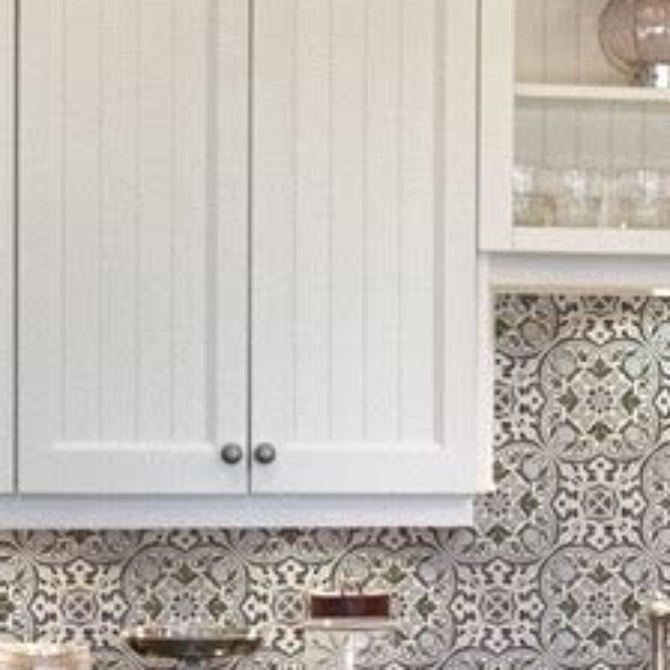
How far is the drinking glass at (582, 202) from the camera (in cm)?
488.3
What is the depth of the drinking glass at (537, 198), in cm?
489.5
